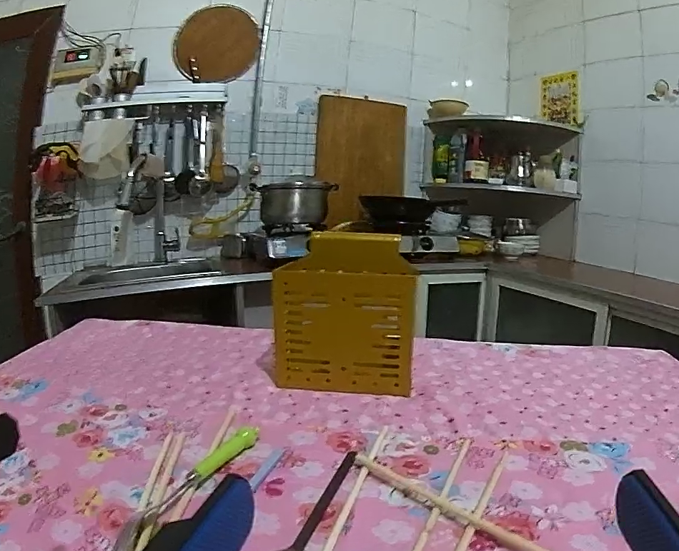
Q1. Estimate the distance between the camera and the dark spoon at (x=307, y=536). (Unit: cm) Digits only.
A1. 24.0

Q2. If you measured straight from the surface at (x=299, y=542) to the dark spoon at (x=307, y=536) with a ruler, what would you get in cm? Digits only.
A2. 0.7

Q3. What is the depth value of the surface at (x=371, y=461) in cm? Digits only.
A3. 31.1

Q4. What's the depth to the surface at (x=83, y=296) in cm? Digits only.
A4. 108.4

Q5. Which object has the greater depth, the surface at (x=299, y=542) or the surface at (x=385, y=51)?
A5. surface at (x=385, y=51)

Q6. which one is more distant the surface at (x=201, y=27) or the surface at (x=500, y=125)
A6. surface at (x=500, y=125)

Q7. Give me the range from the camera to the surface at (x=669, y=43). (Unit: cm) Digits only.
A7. 126.7

